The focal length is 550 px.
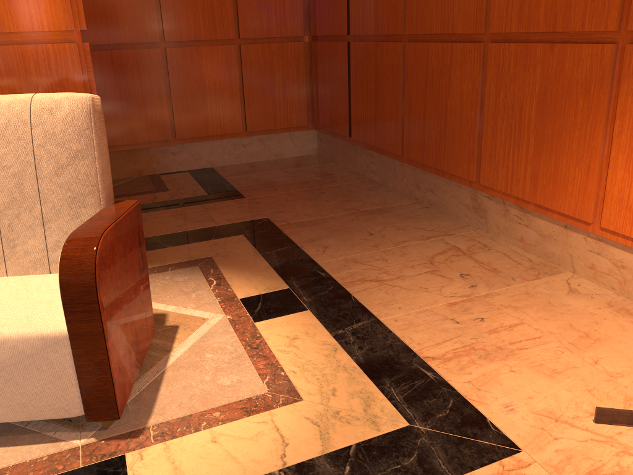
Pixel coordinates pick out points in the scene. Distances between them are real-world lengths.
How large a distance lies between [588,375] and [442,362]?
0.48 meters

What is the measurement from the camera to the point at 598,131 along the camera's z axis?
2294 mm

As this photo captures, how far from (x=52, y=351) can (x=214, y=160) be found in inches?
138

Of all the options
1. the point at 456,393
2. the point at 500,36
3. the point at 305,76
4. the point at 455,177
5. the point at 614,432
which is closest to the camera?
the point at 614,432

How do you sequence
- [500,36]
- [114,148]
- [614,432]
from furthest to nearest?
[114,148] → [500,36] → [614,432]

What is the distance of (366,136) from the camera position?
4216 mm

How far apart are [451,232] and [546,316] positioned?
1008mm

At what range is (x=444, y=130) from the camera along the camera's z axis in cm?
329

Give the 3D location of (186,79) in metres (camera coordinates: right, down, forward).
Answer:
(-1.09, -1.14, 4.60)

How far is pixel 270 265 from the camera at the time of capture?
2.82 metres

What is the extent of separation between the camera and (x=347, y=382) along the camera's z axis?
1.86 m

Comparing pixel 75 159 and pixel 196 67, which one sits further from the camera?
pixel 196 67

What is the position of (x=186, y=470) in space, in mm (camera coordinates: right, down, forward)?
(-357, 702, 1510)

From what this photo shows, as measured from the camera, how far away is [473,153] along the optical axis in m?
3.07

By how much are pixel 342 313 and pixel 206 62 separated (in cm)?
305

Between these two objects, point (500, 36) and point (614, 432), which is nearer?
point (614, 432)

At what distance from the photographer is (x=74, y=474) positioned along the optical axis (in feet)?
4.96

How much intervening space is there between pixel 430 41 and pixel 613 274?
1.71 m

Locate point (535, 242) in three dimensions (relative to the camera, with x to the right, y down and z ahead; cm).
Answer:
(112, 14, 280)

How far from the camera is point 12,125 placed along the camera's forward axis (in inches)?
71.1

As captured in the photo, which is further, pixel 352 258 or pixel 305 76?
pixel 305 76

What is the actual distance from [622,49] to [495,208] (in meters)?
1.10

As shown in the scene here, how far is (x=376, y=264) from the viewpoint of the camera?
2783 mm
